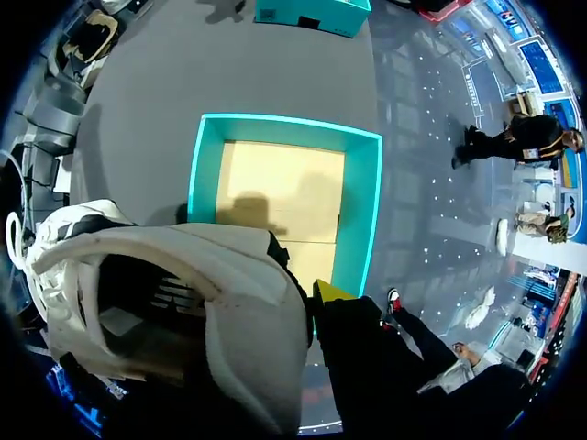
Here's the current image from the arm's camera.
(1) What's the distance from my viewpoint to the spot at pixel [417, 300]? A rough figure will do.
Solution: Somewhere near 129 centimetres.
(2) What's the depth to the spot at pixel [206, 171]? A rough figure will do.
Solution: The spot at pixel [206, 171] sits about 31 centimetres away.
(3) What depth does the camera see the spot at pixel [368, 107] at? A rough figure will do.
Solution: The camera is 43 centimetres from the spot at pixel [368, 107].
